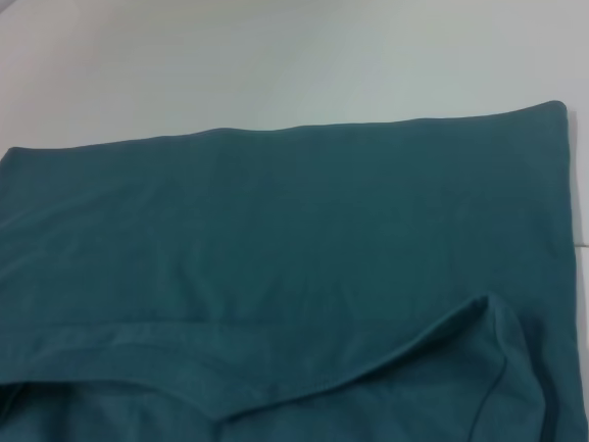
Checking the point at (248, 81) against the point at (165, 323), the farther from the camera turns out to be the point at (248, 81).
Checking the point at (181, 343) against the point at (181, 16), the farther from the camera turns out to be the point at (181, 16).
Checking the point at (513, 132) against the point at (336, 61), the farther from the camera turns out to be the point at (336, 61).
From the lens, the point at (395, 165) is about forty-five centimetres away.
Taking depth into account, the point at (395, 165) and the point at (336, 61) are seventeen centimetres apart.
